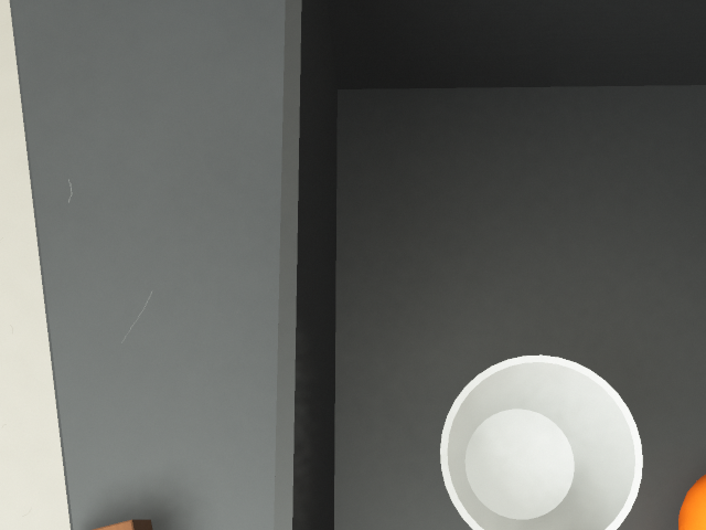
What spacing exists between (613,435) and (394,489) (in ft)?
0.377

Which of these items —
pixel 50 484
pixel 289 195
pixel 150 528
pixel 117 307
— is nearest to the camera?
pixel 289 195

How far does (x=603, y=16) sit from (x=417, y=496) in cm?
24.7

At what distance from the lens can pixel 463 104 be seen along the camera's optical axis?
545mm

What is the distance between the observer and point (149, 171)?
21.45 inches

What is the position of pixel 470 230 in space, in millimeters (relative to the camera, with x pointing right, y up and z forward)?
(62, 18, 527)

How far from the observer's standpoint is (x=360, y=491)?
1.630 feet

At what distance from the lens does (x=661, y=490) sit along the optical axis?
492 mm

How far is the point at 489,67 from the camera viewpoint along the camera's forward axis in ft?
1.714

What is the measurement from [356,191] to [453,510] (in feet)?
0.564

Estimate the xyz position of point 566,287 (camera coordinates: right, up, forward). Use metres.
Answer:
(0.110, -0.012, 0.518)

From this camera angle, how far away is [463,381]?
508mm

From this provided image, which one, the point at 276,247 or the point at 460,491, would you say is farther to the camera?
the point at 276,247

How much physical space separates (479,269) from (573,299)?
50mm

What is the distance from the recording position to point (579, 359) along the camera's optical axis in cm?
50.9

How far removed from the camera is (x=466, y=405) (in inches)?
17.36

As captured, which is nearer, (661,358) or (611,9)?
(611,9)
